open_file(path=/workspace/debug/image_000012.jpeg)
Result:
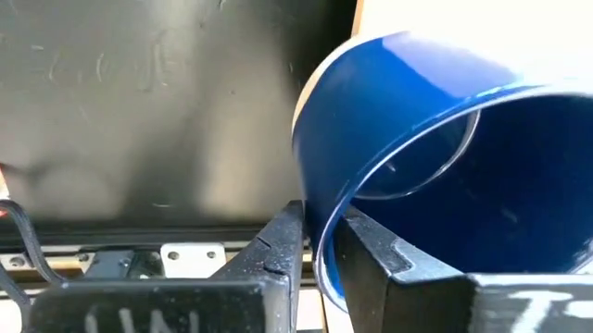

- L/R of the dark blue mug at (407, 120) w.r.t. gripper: Right.
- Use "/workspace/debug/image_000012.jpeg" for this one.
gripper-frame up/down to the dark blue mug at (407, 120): Up by 0.040 metres.
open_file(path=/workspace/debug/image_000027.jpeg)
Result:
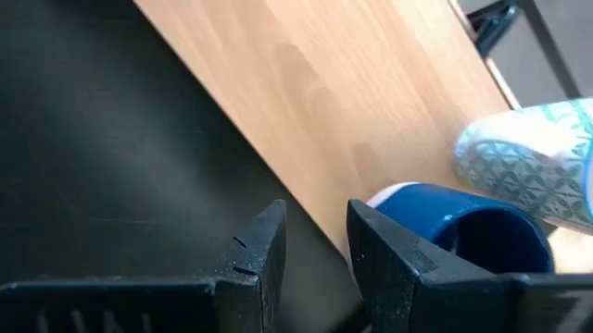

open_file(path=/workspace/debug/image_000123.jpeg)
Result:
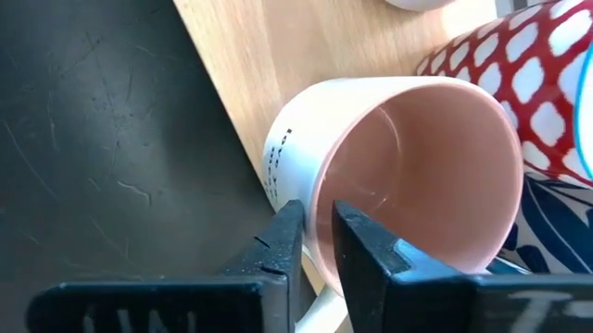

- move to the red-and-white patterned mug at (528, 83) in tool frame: Right by 0.079 metres, then up by 0.046 metres, then forward by 0.023 metres.
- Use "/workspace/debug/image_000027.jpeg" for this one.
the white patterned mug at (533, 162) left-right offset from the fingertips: Right by 0.129 metres.
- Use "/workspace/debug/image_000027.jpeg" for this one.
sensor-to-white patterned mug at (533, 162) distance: 0.176 metres.
